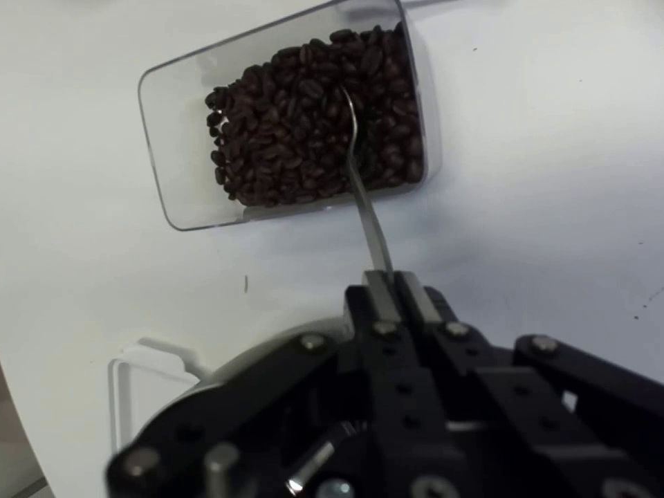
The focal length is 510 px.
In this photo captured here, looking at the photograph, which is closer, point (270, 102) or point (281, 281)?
point (270, 102)

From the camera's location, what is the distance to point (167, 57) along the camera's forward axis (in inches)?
13.33

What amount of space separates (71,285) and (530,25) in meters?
0.39

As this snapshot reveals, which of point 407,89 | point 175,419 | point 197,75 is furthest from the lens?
point 197,75

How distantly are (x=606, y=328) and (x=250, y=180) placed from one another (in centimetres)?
20.5

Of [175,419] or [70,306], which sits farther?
[70,306]

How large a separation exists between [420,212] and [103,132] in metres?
0.25

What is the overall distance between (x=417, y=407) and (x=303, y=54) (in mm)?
222

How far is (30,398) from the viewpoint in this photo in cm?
47.4

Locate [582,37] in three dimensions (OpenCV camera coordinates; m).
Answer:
(0.116, -0.099, 0.245)

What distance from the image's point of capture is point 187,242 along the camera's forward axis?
0.36 meters

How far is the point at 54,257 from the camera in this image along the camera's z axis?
1.384ft

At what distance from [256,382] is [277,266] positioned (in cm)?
23.1

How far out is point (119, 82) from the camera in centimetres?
36.0

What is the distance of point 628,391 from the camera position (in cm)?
10.9

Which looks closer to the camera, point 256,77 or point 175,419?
point 175,419

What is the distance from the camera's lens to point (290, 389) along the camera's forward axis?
104mm

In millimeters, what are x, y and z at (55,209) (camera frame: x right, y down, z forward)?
(-232, -33, 411)

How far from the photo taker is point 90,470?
452 millimetres

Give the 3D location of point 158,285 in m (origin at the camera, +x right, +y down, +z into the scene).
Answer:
(-0.133, 0.028, 0.379)

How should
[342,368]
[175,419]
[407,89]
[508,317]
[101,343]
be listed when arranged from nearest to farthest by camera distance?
[175,419] < [342,368] < [407,89] < [508,317] < [101,343]

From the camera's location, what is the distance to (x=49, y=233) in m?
0.42

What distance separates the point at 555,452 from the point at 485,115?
0.21 m
